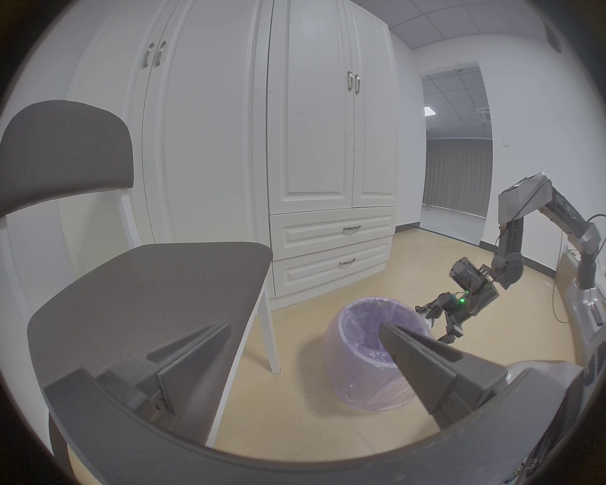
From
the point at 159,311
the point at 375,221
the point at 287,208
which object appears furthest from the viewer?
the point at 375,221

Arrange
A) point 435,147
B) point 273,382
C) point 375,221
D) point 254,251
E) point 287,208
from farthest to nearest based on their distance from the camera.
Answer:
point 435,147 > point 375,221 > point 287,208 > point 273,382 > point 254,251

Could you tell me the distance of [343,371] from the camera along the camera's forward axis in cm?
29.6

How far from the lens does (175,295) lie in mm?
150

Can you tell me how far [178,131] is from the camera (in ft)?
1.159

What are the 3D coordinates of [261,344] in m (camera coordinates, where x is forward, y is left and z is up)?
(0.556, 0.158, -0.388)

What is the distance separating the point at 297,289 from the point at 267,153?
0.583 meters

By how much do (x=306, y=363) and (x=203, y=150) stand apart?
30.05 inches

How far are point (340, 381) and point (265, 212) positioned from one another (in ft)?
1.804

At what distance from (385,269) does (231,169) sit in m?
1.103

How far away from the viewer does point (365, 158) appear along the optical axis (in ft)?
2.305

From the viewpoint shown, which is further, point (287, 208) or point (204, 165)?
point (287, 208)

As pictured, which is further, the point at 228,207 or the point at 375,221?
the point at 375,221

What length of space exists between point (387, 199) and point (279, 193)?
638mm

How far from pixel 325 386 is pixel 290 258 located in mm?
484

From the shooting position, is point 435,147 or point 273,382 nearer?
point 273,382

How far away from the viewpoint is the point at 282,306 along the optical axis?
29.52 inches

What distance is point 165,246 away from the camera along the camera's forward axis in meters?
0.304

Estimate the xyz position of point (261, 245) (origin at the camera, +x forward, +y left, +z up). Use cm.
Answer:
(32.3, 8.3, -0.4)

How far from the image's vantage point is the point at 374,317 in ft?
1.453

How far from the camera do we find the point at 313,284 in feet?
2.582

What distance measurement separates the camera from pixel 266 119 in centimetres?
46.3

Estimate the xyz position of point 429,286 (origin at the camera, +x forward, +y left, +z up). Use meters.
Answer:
(0.852, -0.799, -0.271)
